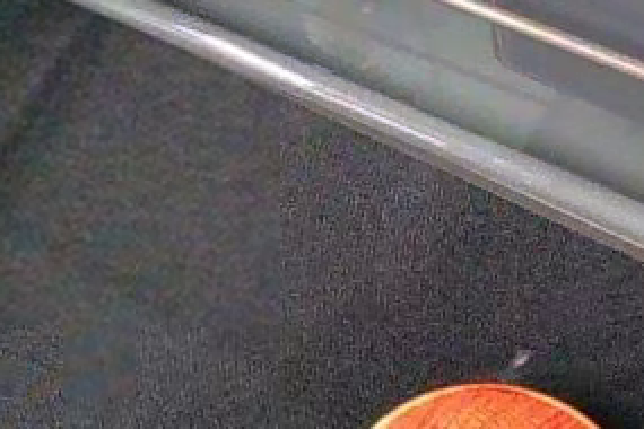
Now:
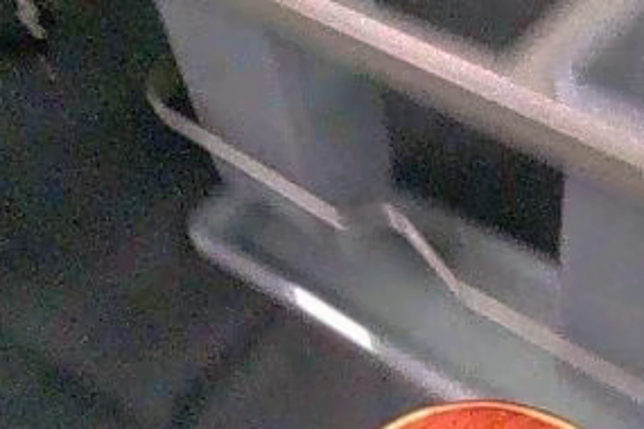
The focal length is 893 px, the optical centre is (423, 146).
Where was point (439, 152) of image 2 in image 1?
out of view
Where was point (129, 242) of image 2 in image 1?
out of view
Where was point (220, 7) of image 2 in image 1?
out of view
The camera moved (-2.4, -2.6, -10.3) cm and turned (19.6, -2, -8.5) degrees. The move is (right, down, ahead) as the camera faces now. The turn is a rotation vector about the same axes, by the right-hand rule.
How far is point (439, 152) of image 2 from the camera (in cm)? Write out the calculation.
Match in image 1: out of view, so can't triangulate
Depth ≈ 40.0 cm
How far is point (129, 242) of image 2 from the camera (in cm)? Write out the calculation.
Match in image 1: out of view, so can't triangulate
Depth ≈ 37.7 cm
